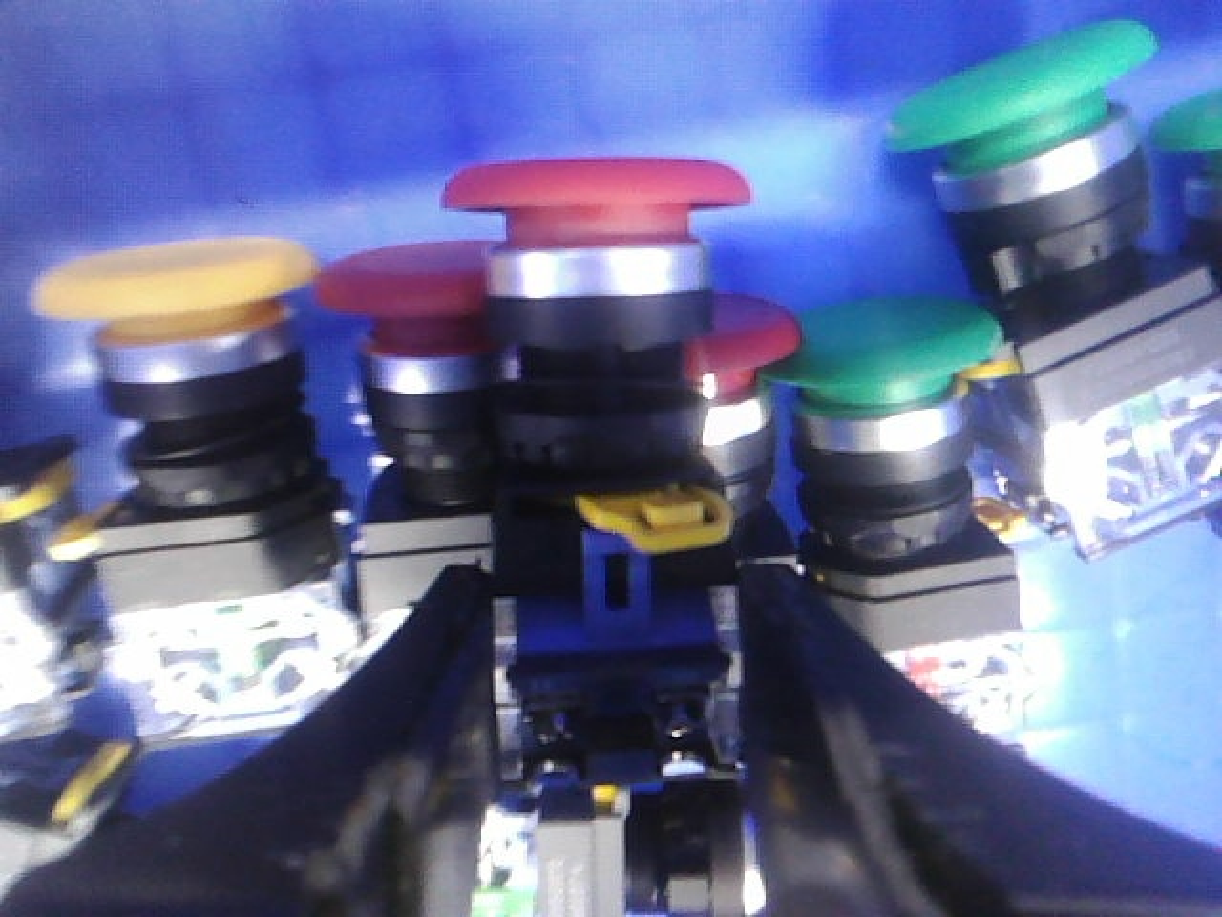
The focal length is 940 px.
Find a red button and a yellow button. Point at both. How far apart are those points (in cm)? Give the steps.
Red button: at (596, 188), depth ≈ 11.2 cm
Yellow button: at (178, 277), depth ≈ 12.7 cm
Difference in the image plane ≈ 5.7 cm
Depth difference = 12.7 − 11.2 = 1.5 cm
Straight-line distance = √(difference in the image plane² + depth difference²) = √(5.7² + 1.5²) = 5.9 cm
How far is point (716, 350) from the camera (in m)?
0.135
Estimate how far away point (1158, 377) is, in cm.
14.6
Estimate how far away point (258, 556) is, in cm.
14.2
